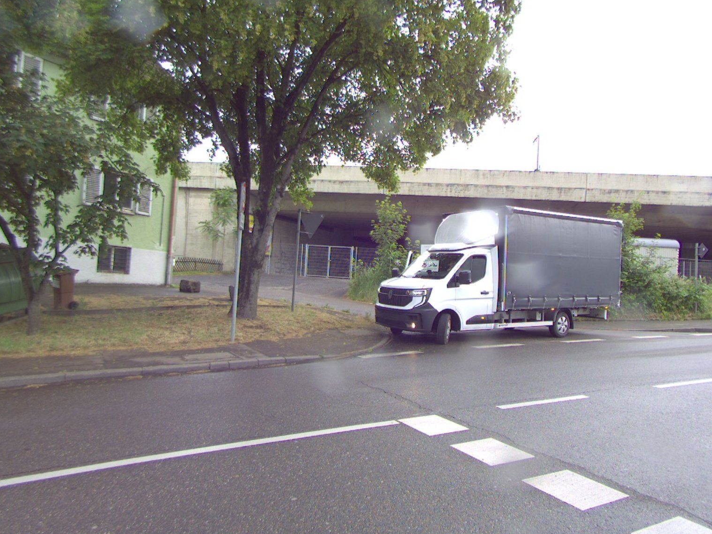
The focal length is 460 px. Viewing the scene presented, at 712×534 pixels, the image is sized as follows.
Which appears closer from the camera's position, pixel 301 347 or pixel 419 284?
pixel 301 347

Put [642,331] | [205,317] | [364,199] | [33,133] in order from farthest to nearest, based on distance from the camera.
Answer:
[364,199] > [642,331] > [205,317] > [33,133]

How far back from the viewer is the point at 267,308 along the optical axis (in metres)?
12.2

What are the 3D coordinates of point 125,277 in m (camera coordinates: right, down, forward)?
(-8.53, 0.36, 16.75)

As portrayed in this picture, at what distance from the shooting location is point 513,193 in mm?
29669

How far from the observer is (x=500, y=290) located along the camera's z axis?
11431 mm

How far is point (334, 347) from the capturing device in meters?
9.18

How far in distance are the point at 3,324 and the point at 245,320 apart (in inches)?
184

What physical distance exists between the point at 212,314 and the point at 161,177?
921 cm

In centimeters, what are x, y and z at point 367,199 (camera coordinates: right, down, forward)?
(81, -465, 3316)

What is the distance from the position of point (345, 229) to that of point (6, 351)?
4048 cm

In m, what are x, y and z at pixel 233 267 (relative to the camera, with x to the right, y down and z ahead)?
(-2.55, 0.02, 9.52)

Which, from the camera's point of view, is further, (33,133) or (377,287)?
(377,287)

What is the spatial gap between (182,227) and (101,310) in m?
22.8

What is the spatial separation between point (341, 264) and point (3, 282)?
126 ft

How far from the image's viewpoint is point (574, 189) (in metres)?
29.2

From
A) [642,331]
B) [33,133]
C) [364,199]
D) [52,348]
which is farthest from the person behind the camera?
[364,199]

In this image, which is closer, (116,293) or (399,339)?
(399,339)

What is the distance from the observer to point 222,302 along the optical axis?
491 inches

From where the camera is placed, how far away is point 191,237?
32.1 metres

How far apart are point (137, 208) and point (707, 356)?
56.8 ft

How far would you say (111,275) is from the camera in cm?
1631

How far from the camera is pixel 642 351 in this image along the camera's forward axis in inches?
382
